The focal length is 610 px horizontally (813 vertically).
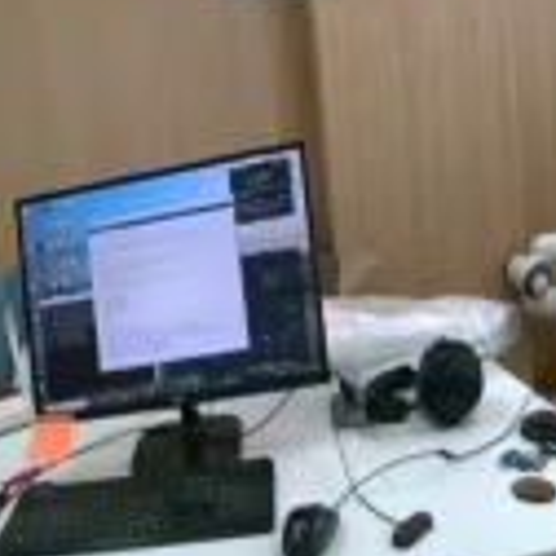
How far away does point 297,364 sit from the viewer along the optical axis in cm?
107.7

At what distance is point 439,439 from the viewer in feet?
3.453

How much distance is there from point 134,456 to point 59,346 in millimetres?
206

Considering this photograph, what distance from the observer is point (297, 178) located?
107.1 centimetres

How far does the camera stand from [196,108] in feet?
8.858

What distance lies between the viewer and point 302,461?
1050mm

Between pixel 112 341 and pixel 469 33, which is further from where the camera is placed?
pixel 469 33

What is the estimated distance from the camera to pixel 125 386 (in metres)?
1.084

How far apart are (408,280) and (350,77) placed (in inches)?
27.81

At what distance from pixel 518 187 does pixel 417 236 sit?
1.540 feet

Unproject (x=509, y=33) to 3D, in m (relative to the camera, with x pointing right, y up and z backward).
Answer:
(0.975, 0.786, -2.640)

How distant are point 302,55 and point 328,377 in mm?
1868

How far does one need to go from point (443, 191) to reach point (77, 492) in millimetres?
2045

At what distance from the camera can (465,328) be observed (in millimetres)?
1216

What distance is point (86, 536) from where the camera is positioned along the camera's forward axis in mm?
903

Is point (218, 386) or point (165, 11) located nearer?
point (218, 386)

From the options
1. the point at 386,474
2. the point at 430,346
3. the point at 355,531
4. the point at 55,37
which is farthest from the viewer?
the point at 55,37

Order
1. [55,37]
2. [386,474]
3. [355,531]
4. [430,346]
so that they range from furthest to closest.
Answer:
1. [55,37]
2. [430,346]
3. [386,474]
4. [355,531]

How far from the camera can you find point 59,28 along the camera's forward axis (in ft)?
8.454

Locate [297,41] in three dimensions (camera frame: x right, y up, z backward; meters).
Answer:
(0.087, 0.803, -2.711)

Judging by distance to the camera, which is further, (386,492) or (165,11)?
(165,11)

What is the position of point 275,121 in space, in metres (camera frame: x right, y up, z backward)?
(-0.014, 0.539, -2.751)

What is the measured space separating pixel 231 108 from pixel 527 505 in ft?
6.842
